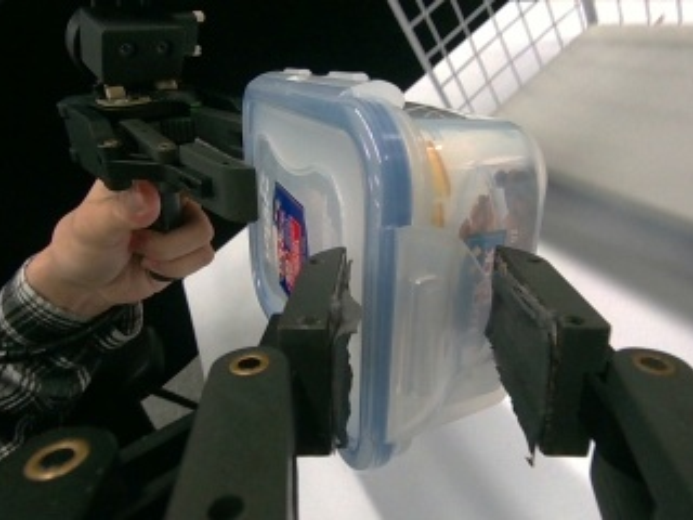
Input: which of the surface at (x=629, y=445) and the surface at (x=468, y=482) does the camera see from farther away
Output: The surface at (x=468, y=482)
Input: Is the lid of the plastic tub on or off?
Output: on, covering the tub
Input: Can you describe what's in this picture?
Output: A clear plastic food container with a blue-edged lid is tipped on its side between black gripper jaws, while a hand in a plaid sleeve holds another black gripper beside it.
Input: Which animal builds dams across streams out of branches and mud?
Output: the beaver
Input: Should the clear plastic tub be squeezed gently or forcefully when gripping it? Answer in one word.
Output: gently
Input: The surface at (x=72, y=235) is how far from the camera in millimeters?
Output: 269 mm
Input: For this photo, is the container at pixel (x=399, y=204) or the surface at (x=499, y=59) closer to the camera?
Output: The container at pixel (x=399, y=204)
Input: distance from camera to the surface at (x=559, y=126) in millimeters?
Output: 323 mm
